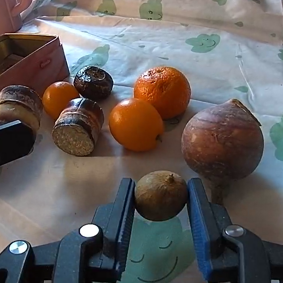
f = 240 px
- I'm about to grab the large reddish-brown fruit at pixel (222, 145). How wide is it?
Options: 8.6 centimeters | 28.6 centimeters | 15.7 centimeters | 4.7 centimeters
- 4.7 centimeters
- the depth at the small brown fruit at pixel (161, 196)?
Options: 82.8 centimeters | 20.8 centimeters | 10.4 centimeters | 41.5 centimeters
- 10.4 centimeters
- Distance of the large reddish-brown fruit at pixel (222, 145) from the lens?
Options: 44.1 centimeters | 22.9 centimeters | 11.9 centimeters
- 11.9 centimeters
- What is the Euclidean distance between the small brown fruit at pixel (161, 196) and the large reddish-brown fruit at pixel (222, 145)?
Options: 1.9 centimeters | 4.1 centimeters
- 4.1 centimeters
